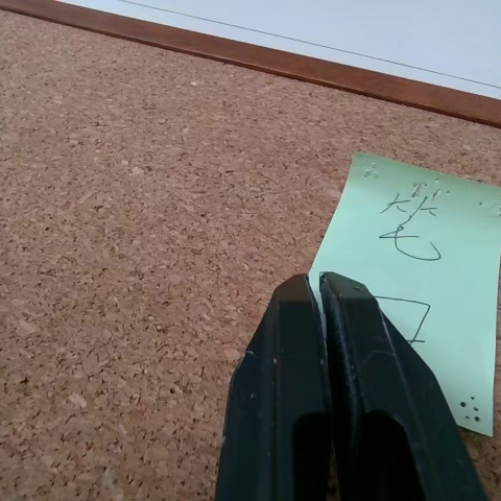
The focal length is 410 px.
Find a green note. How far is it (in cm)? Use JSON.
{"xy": [416, 234], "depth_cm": 12.4}
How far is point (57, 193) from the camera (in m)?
0.132
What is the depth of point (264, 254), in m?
0.119
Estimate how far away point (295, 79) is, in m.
0.180
